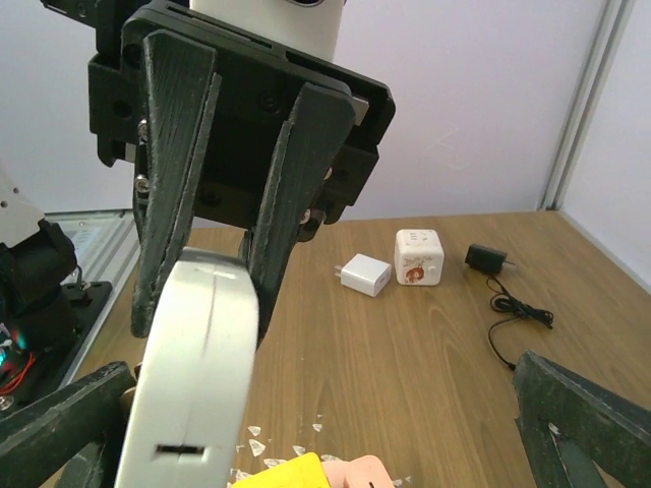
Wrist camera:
Measured from the camera, the white adapter located at (x=367, y=275) is 20 inches away.
